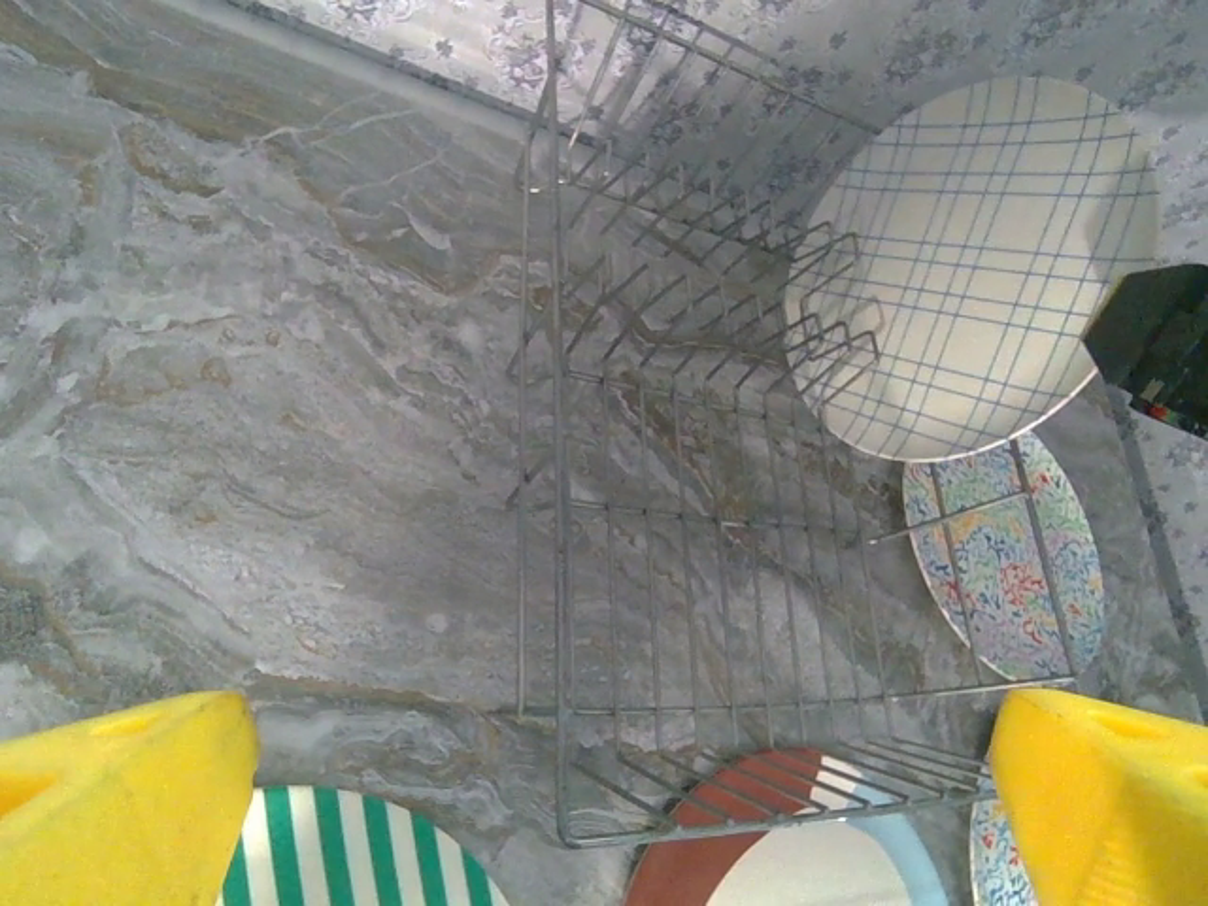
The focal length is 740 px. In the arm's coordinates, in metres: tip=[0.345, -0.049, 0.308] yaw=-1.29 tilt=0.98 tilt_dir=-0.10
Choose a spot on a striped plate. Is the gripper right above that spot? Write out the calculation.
Striped plate: pixel (316, 848)
Where the gripper would land: (307, 775)
Gap right in the picture ≈ 0.007 m
Gap up in the picture ≈ -0.029 m
Picture right, in the arm's axes = (cos(yaw), sin(yaw)) = (cos(-1.29), sin(-1.29)) = (0.277, -0.961)
Picture up, in the arm's axes = (-sin(yaw), cos(yaw)) = (0.961, 0.277)
Move = gap right * picture right + gap up * picture up = 0.007 * (0.277, -0.961) + (-0.029) * (0.961, 0.277) = (-0.026, -0.015) m
Goal = tip + move = (0.345, -0.049) + (-0.026, -0.015) = (0.319, -0.064) m
Distance to move = sqrt((-0.026)^2 + (-0.015)^2) = 0.030 m
Lined up (within 0.02 m)? 0.030 >= 0.02, so no
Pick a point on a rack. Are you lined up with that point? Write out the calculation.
Rack: pixel (723, 595)
Where the gripper would land: (307, 775)
Gap right in the picture ≈ 0.232 m
Gap up in the picture ≈ 0.109 m
Picture right, in the arm's axes = (cos(yaw), sin(yaw)) = (cos(-1.29), sin(-1.29)) = (0.277, -0.961)
Picture up, in the arm's axes = (-sin(yaw), cos(yaw)) = (0.961, 0.277)
Move = gap right * picture right + gap up * picture up = 0.232 * (0.277, -0.961) + 0.109 * (0.961, 0.277) = (0.169, -0.193) m
Goal = tip + move = (0.345, -0.049) + (0.169, -0.193) = (0.514, -0.242) m
Distance to move = sqrt(0.169^2 + (-0.193)^2) = 0.257 m
Lined up (within 0.02 m)? 0.257 >= 0.02, so no
